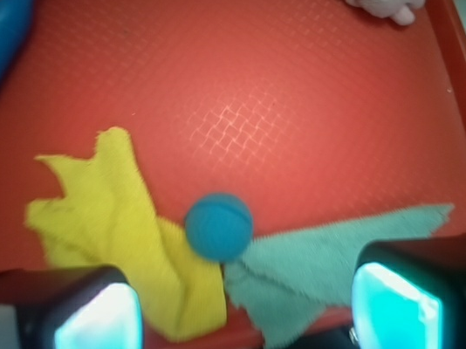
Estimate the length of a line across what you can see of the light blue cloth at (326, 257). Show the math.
Actual span ≈ 13.9 cm
Edges: (244, 308), (408, 207)
Span in the image = √((408 − 244)² + (308 − 207)²) = 193 px
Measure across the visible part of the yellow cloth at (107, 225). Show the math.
Actual span ≈ 14.7 cm
Edges: (59, 155), (185, 339)
Span in the image = √((185 − 59)² + (339 − 155)²) = 223 px
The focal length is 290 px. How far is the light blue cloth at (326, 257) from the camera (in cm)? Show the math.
Distance = focal length × actual span ÷ span in the image = 290 × 13.9 ÷ 193 = 20.9 cm
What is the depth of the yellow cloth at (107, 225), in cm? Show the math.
Distance = focal length × actual span ÷ span in the image = 290 × 14.7 ÷ 223 = 19.1 cm
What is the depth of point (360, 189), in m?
0.215
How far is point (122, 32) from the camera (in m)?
0.205
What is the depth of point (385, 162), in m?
0.219
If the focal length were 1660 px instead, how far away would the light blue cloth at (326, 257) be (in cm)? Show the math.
Distance = focal length × actual span ÷ span in the image = 1660 × 13.9 ÷ 193 = 119.6 cm
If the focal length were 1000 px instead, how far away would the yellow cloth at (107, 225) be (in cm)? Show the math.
Distance = focal length × actual span ÷ span in the image = 1000 × 14.7 ÷ 223 = 65.9 cm
